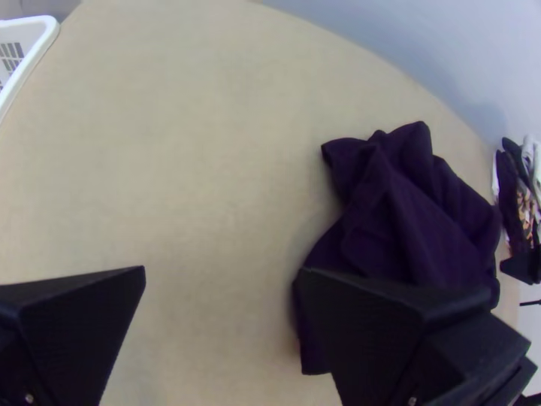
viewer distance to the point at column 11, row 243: 13.9 centimetres
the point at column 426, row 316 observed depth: 4.6 centimetres
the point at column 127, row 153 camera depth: 20.2 centimetres
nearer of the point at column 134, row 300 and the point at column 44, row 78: The point at column 134, row 300
